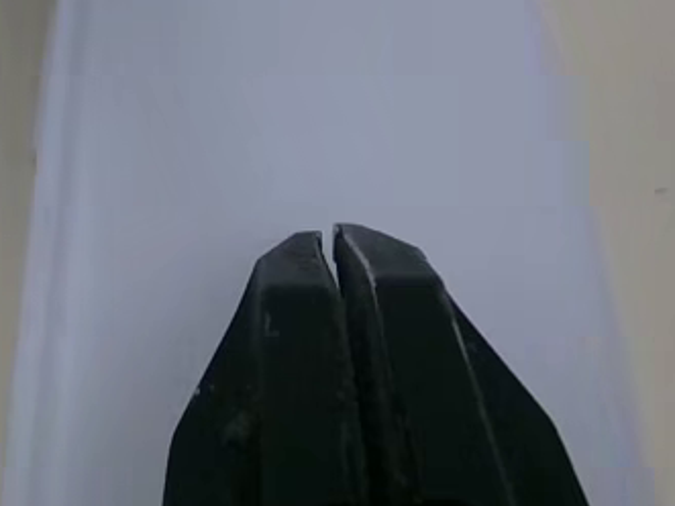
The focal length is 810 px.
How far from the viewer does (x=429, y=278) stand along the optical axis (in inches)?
3.07

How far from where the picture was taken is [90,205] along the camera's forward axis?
0.100 m

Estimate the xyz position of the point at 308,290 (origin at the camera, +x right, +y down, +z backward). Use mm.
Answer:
(-3, 4, -77)

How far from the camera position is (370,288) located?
7.6 cm

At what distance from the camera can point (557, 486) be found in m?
0.064

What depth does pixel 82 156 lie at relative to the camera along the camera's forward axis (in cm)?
10.3

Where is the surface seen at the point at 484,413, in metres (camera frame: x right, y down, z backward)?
(0.011, 0.013, -0.066)

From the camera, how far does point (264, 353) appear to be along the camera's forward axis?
0.070 m

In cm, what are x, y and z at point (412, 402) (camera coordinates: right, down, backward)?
(0.6, 1.2, -6.5)

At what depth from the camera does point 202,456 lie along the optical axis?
64 mm

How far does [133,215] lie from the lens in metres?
0.101

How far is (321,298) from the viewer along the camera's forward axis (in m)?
0.076

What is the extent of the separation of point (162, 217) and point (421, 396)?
1.94 inches
